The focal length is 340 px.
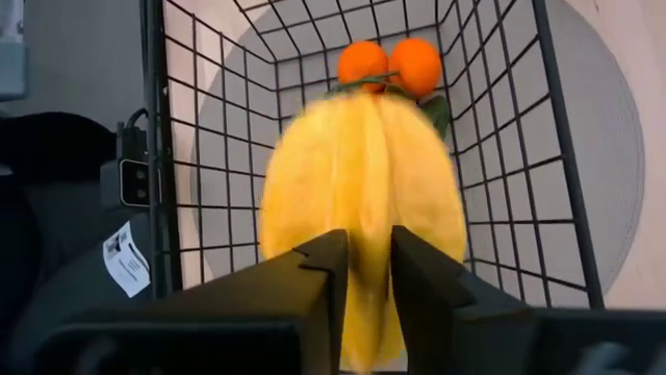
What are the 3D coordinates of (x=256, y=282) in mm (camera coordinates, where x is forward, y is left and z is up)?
(60, 14, -17)

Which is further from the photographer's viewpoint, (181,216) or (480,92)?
(181,216)

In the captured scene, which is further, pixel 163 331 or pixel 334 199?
pixel 334 199

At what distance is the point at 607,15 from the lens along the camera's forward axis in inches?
10.11

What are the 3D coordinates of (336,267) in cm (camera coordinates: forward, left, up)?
(7.9, -0.1, -1.9)

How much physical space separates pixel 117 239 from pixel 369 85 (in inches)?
18.87

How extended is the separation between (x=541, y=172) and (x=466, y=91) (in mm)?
87

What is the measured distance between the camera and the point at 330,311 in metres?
0.071

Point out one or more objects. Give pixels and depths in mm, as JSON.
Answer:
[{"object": "yellow fruit", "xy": [361, 234], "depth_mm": 99}]

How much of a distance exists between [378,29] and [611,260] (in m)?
0.257

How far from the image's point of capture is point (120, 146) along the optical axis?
320 millimetres

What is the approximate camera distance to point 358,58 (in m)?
0.257

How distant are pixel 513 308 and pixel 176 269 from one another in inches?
13.08

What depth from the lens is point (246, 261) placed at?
314mm

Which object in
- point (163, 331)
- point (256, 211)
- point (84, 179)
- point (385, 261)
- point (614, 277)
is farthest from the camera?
point (84, 179)

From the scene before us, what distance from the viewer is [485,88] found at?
276 mm

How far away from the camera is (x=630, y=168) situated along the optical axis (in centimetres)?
24.1

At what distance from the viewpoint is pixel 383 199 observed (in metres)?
0.100
